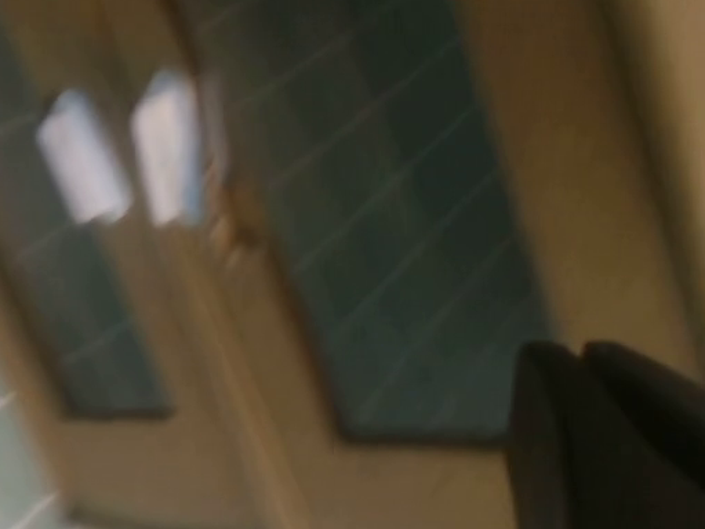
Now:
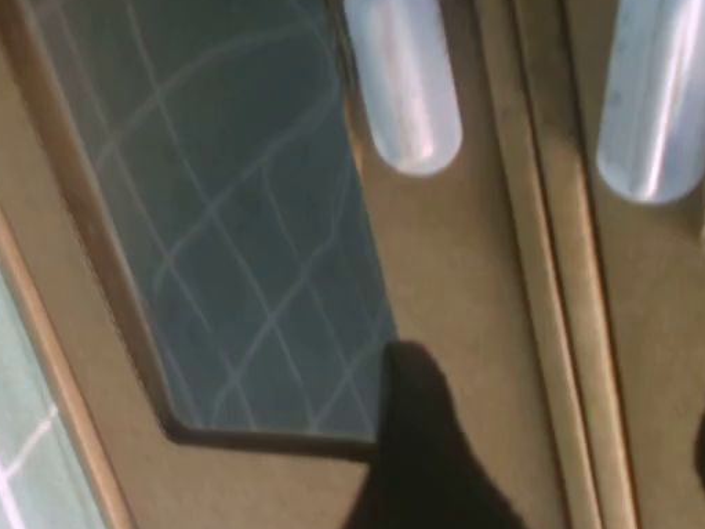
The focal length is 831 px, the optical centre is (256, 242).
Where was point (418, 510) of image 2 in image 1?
on the gripper
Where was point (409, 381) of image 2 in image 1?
on the gripper
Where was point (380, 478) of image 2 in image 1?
on the gripper
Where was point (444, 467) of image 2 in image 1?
on the gripper
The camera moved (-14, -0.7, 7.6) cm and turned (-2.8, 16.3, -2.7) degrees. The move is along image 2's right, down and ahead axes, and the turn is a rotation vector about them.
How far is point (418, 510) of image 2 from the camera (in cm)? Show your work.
Same point in image 1: it moves with the camera, so can't triangulate
Estimated depth ≈ 6.6 cm
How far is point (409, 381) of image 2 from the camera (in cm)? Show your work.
Same point in image 1: it moves with the camera, so can't triangulate
Estimated depth ≈ 9.8 cm
